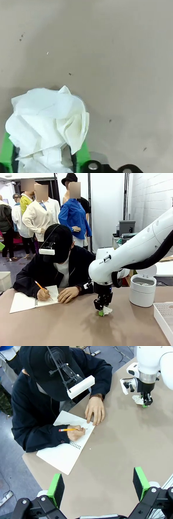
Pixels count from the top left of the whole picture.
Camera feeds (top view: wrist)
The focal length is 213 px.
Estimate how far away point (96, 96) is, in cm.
13.8
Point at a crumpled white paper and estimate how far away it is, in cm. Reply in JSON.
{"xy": [48, 121], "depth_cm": 12.0}
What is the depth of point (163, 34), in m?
0.116
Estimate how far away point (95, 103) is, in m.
0.140
